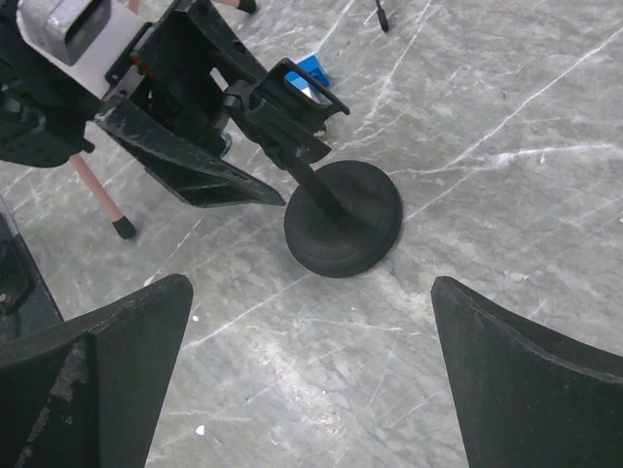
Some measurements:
<question>Give me the range from the camera to point (478,228). (Unit: cm) Answer in JSON.</question>
<answer>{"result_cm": 34.6}</answer>
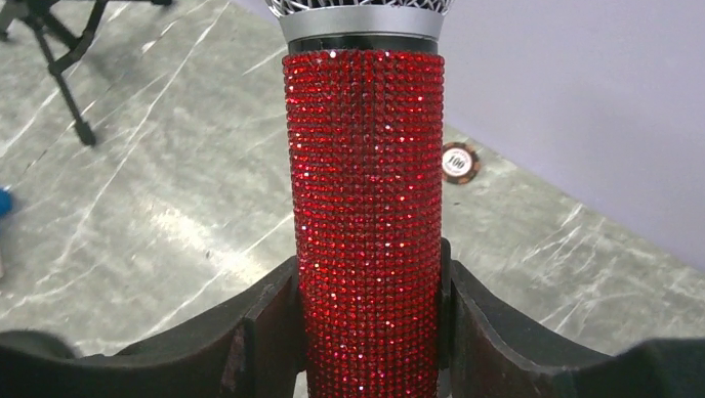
<question>Give me the range from the camera to point (16,27). (Unit: cm) Answer in JSON.</question>
<answer>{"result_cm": 49.6}</answer>
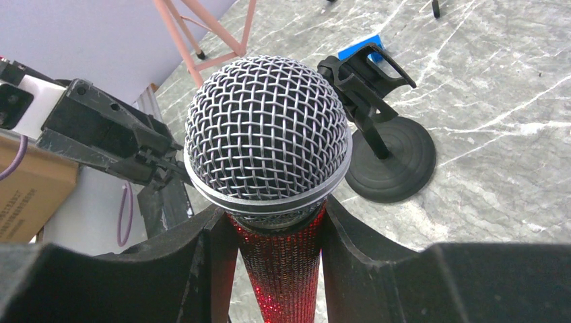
<question>Give me the range from the camera to point (293,102). (Unit: cm) Answer in JSON.</question>
<answer>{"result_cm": 8.1}</answer>
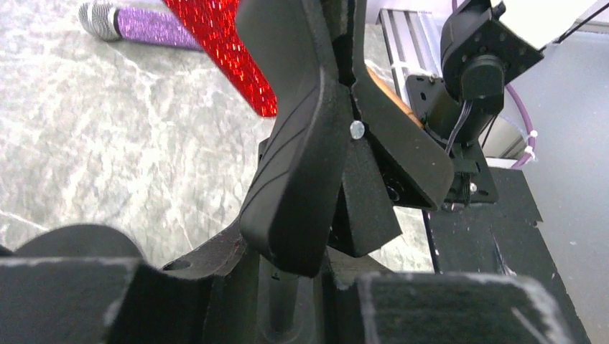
<question>Give me the range from the camera to point (553,240). (Unit: cm) Answer in JSON.</question>
<answer>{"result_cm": 30.7}</answer>
